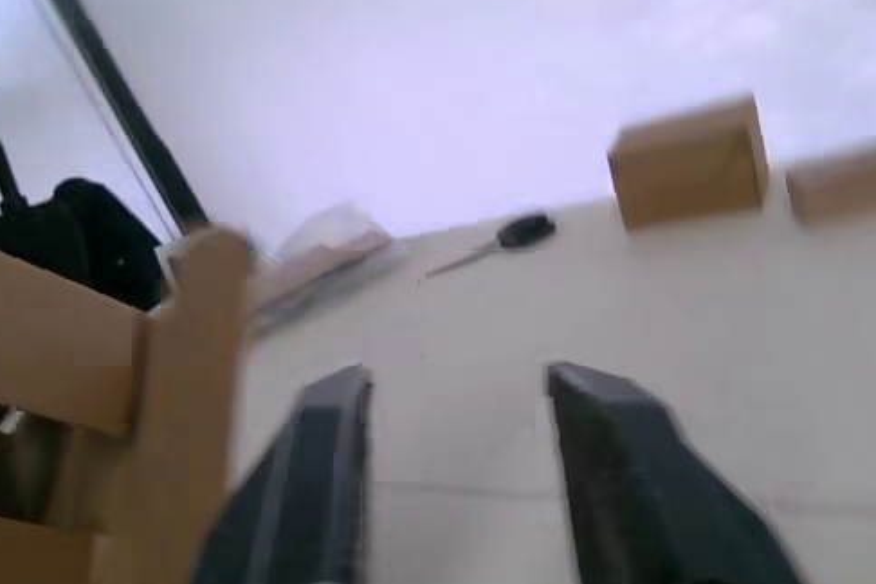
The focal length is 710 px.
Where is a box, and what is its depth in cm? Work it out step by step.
Position in the image: (694, 164)
Edges: (614, 180), (762, 150)
Span in the image = √((762 - 614)² + (180 - 150)²) = 151 px
True span ≈ 10.3 cm
Depth = focal length × true span / span in the image = 710 × 10.3 / 151 = 48.4 cm
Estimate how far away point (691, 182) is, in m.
0.51
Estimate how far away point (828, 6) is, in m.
0.55
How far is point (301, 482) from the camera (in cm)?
6.9
